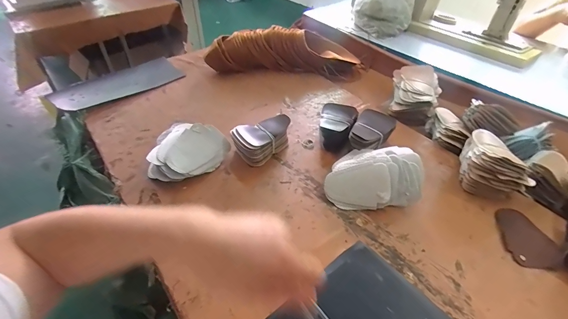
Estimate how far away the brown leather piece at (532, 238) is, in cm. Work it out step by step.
Opposite edges: (496, 223), (567, 264)
Physical size ~ 15.6 cm
Size in pixels = sqrt((567 - 496)**2 + (264 - 223)**2) = 82 px
Focal length ~ 300 px
Distance = focal length * physical size / size in pixels = 300 * 15.6 / 82 = 57.1 cm
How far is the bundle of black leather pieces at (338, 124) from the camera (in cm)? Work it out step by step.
Opposite edges: (336, 103), (336, 152)
Physical size ~ 12.3 cm
Size in pixels = 152 - 103 = 49 px
Distance = focal length * physical size / size in pixels = 300 * 12.3 / 49 = 75.3 cm
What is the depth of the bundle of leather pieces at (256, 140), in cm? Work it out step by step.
Opposite edges: (231, 137), (290, 121)
Physical size ~ 14.5 cm
Size in pixels = sqrt((290 - 231)**2 + (137 - 121)**2) = 61 px
Distance = focal length * physical size / size in pixels = 300 * 14.5 / 61 = 71.3 cm
